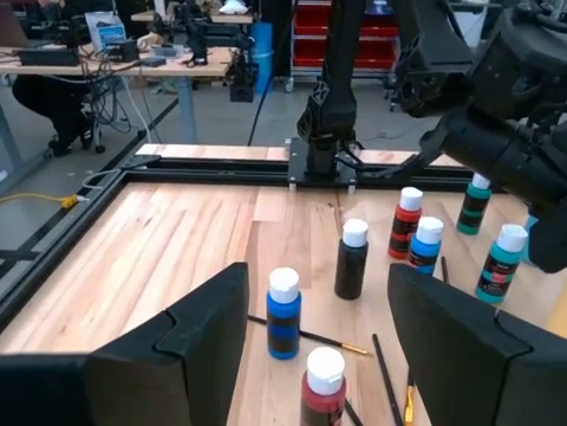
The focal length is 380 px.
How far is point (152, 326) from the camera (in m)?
0.070
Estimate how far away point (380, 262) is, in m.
0.528
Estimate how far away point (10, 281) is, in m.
1.693
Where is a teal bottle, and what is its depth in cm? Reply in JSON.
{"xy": [474, 211], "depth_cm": 56.8}
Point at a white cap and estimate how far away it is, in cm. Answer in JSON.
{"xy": [326, 365], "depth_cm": 27.4}
